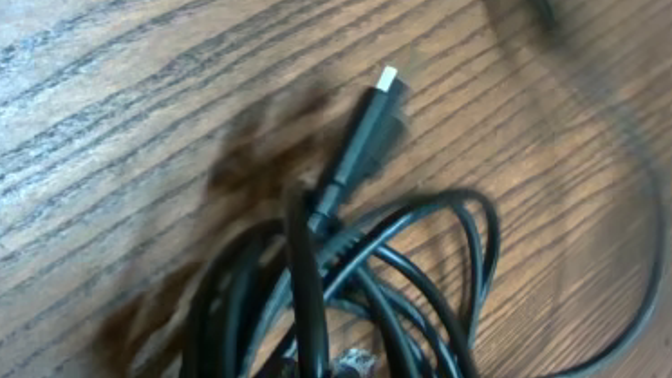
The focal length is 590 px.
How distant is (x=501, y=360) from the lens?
0.238m

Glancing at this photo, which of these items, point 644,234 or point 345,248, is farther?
point 644,234

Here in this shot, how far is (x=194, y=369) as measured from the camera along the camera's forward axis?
139mm

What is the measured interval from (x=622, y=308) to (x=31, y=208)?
27.6 cm

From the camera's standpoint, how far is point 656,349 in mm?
323

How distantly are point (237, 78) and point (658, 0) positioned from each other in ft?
0.832

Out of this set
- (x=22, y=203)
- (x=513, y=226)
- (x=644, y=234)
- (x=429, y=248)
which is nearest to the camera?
(x=22, y=203)

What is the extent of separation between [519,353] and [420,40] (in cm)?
13.6

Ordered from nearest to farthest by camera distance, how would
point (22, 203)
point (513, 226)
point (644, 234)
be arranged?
point (22, 203), point (513, 226), point (644, 234)

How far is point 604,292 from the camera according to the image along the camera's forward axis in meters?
0.285

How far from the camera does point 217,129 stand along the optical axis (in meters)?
0.157

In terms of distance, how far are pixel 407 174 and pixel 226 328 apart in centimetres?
8.7

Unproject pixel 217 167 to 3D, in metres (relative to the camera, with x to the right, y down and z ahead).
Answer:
(-0.032, -0.006, 0.157)

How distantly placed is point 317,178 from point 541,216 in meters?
0.119

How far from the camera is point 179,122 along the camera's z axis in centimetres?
15.0

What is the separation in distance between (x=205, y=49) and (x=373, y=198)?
0.072 meters

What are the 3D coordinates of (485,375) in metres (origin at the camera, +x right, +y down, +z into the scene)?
(0.059, 0.073, 0.232)

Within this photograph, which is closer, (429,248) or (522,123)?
(429,248)

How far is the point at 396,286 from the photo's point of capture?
19.6 centimetres

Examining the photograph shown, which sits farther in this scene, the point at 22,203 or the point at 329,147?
the point at 329,147

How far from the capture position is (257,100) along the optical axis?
16.4 centimetres

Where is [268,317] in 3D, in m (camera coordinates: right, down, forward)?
(-0.018, 0.033, 0.153)

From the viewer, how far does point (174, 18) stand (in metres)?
0.148
